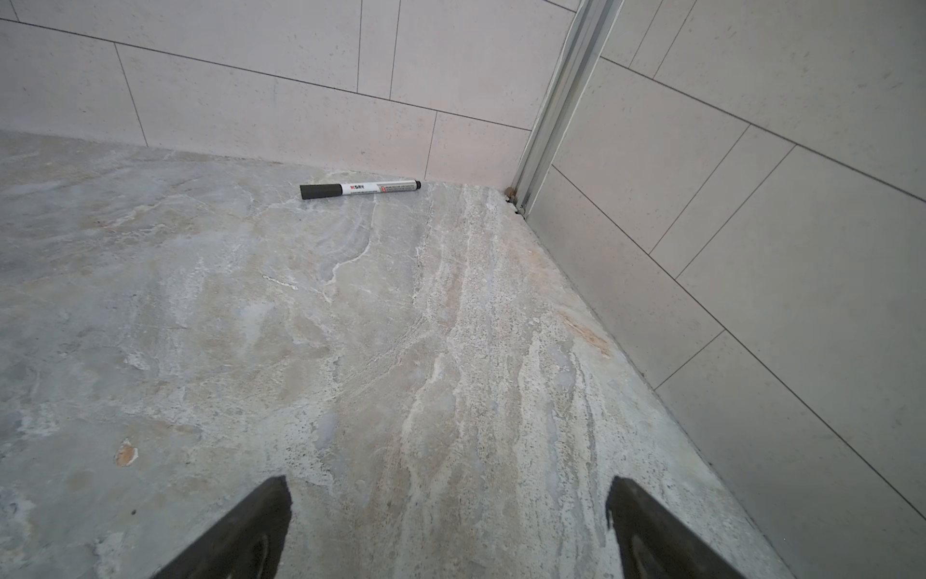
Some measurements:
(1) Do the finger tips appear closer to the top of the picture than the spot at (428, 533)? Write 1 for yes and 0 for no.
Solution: 1.
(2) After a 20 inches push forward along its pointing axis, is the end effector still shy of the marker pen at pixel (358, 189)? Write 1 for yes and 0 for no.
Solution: 0
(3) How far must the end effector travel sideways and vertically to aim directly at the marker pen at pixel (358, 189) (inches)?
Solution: The offset is 3.9 inches to the left and 1.1 inches up.
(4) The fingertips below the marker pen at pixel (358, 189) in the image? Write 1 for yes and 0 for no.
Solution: 1.
